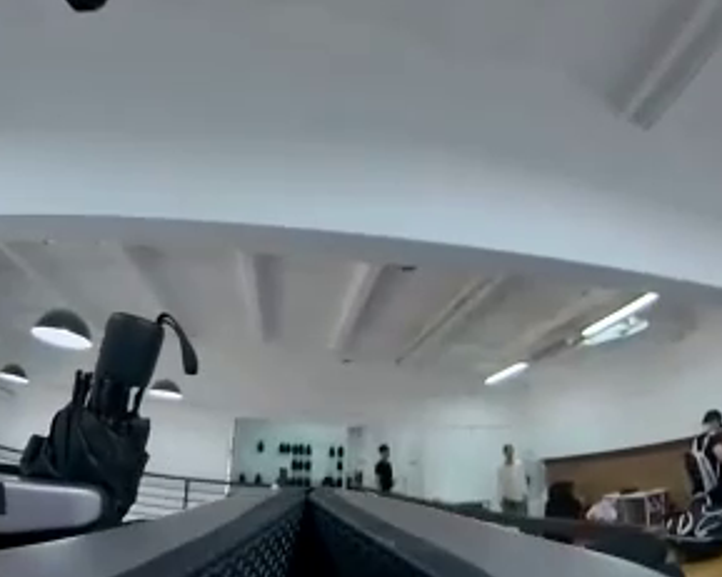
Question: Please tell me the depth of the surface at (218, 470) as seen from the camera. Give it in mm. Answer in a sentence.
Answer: In this image, the depth of the surface at (218, 470) is roughly 6027 millimeters.

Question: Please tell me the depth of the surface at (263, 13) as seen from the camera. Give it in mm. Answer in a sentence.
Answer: In this image, the depth of the surface at (263, 13) is roughly 2024 millimeters.

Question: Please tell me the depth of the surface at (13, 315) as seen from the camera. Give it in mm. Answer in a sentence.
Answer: In this image, the depth of the surface at (13, 315) is roughly 4967 millimeters.

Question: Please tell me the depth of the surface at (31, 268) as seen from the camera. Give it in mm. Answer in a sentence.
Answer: In this image, the depth of the surface at (31, 268) is roughly 3915 millimeters.

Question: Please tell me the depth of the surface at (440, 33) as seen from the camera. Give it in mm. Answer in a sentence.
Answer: In this image, the depth of the surface at (440, 33) is roughly 2139 millimeters.

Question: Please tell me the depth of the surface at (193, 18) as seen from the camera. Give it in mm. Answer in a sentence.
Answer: In this image, the depth of the surface at (193, 18) is roughly 1915 millimeters.

